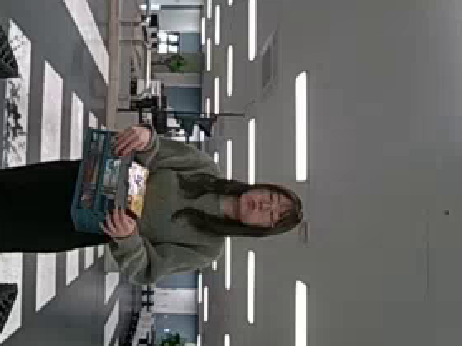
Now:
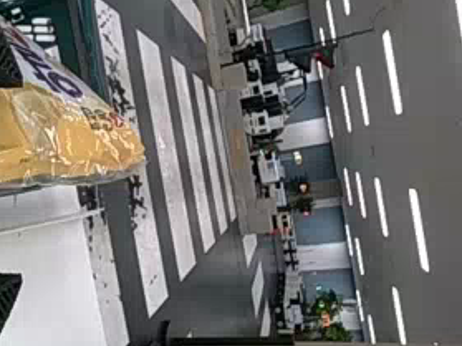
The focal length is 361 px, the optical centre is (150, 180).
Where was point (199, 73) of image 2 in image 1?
[96, 112]
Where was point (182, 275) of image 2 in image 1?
[39, 306]
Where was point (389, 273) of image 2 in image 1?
[225, 323]
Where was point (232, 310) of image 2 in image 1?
[81, 345]
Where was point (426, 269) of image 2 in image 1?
[251, 322]
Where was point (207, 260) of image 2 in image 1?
[67, 293]
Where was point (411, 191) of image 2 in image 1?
[250, 253]
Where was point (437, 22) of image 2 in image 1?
[285, 125]
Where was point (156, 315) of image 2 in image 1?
[4, 344]
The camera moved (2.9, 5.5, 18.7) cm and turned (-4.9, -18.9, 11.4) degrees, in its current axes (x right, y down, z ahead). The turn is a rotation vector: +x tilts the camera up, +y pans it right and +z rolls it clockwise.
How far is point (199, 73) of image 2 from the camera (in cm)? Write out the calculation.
Same point in image 1: (96, 112)
Lens distortion: small
With the camera's turn undone = (96, 112) rotated by (4.9, 18.9, -11.4) degrees = (200, 80)
Disparity in y = 80 - 73 = 7 px, too small to triangulate
Depth by eye ~ 527.6 cm
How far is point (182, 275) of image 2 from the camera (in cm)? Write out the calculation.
Same point in image 1: (39, 306)
Lens distortion: small
With the camera's turn undone = (39, 306) rotated by (4.9, 18.9, -11.4) degrees = (184, 275)
Disparity in x = 184 - 182 = 2 px, too small to triangulate
Depth by eye ~ 324.1 cm
